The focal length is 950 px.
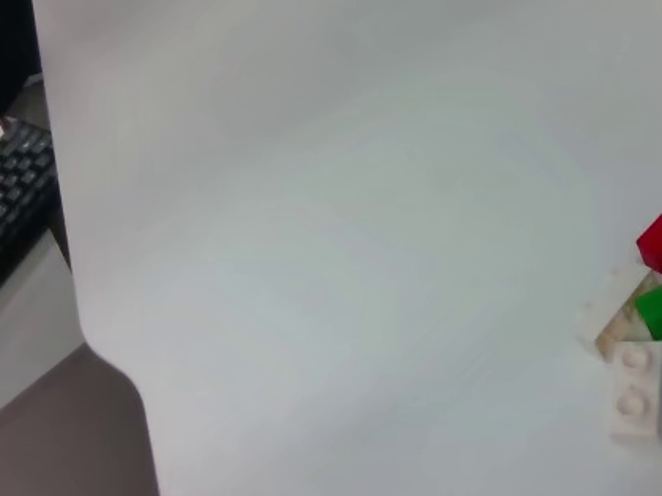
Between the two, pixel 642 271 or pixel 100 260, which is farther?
pixel 100 260

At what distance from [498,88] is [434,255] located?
0.082 metres

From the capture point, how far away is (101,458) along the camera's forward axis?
2.807 ft

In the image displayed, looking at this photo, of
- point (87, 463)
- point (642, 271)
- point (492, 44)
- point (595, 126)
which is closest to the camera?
point (642, 271)

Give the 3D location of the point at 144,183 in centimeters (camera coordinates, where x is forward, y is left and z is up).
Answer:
(48.5, 9.2, 3.2)

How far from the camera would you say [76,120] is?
544 millimetres

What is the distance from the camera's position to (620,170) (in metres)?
0.349

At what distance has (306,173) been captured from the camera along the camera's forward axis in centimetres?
43.1

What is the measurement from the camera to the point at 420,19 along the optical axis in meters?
0.449

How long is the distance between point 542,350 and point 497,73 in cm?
13.7

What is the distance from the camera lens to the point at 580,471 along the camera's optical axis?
29.7cm

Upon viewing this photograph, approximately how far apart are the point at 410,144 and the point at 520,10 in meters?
0.078

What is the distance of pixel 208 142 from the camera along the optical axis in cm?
47.6

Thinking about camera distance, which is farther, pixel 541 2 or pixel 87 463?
pixel 87 463

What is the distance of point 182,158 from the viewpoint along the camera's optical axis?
48.1 centimetres

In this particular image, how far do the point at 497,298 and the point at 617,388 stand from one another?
6.1cm

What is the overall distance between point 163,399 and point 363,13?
0.685 feet

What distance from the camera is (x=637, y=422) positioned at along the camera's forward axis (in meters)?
0.290

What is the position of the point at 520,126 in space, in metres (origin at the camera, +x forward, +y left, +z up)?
(0.384, -0.077, 0.049)

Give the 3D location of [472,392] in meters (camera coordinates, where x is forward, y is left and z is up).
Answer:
(0.331, -0.049, -0.051)

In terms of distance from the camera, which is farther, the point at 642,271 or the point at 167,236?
the point at 167,236

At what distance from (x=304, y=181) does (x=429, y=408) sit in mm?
135

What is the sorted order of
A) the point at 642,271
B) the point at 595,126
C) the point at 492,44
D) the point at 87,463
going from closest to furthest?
1. the point at 642,271
2. the point at 595,126
3. the point at 492,44
4. the point at 87,463
